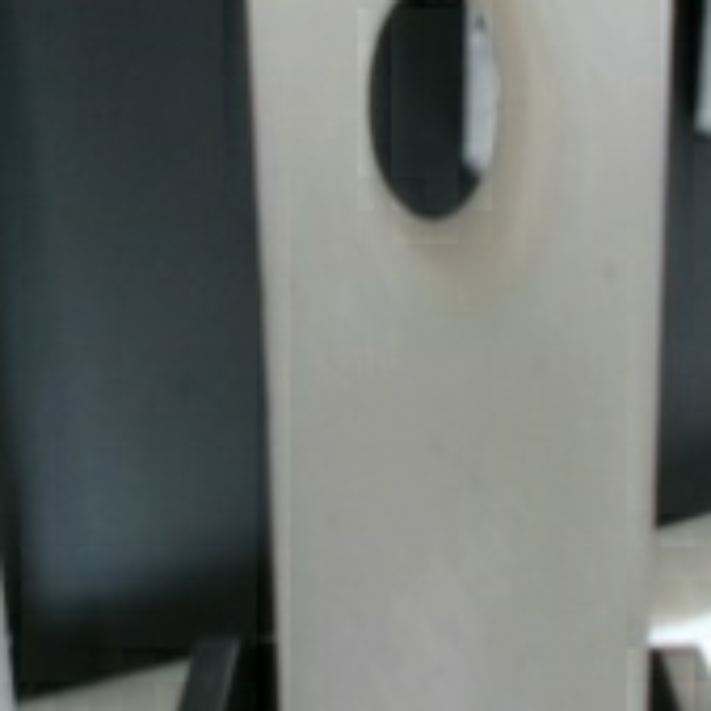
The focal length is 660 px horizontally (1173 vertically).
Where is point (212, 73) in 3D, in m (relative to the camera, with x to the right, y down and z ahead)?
(-0.038, -0.043, 0.181)

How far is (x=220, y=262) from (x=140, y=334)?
26 mm

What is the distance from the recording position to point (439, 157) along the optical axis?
18.7cm

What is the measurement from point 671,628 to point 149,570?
0.490ft

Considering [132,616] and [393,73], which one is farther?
[132,616]

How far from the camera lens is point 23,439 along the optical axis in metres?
0.198

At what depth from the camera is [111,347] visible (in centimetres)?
19.4

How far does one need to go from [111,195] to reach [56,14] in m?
0.029

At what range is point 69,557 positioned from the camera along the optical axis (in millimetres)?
204

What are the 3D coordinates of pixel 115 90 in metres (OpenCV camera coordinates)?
(-0.064, -0.040, 0.182)

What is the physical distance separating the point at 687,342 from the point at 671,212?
0.080 feet

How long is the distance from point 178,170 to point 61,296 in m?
0.039

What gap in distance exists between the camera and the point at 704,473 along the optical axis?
0.678 ft

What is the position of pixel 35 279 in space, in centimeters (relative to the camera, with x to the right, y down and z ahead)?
(-8.8, -1.2, 19.0)

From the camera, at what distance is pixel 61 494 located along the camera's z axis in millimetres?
201

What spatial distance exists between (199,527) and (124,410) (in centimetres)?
2.9

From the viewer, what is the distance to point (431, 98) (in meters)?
0.184

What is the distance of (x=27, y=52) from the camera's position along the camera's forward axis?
0.589 ft

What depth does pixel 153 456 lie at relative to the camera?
0.657 ft
